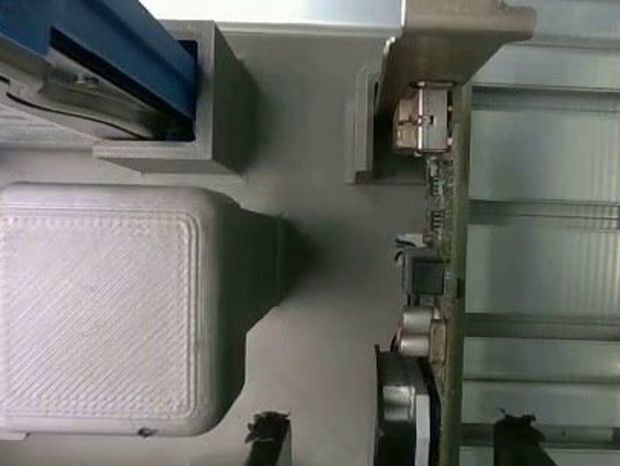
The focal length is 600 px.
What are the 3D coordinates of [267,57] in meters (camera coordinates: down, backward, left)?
(-0.059, -0.208, 0.014)

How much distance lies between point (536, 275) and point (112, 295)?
17.1 cm

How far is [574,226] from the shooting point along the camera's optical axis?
20.3 centimetres

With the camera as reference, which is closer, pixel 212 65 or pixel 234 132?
pixel 212 65

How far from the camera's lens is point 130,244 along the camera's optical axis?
67mm

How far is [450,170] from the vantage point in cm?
12.5

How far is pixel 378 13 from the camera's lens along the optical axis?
0.685 ft

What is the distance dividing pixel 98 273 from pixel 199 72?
0.371ft

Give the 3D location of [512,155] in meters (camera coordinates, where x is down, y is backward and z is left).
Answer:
(-0.027, -0.205, -0.070)

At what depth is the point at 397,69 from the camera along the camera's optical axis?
109 mm

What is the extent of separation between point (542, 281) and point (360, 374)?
71 millimetres

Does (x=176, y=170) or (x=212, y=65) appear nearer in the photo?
(x=212, y=65)

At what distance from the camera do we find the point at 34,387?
0.068 meters

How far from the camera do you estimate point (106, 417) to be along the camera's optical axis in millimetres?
67

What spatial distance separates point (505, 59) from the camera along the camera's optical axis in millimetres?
205

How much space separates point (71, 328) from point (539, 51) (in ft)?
0.614

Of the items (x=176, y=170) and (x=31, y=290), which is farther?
(x=176, y=170)
